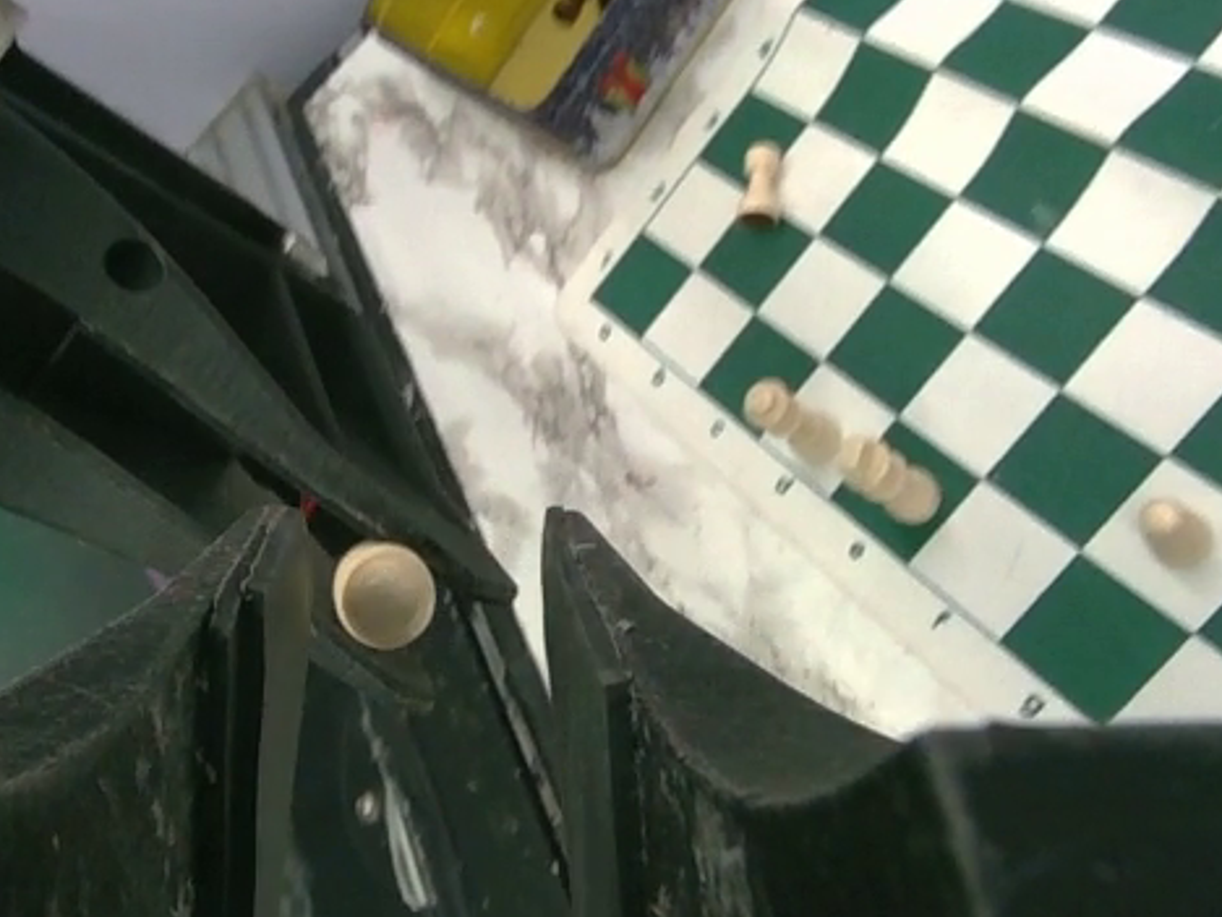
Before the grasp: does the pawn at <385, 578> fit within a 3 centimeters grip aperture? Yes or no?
yes
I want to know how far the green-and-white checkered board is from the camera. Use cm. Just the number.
36.8
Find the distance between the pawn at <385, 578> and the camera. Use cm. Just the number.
17.1
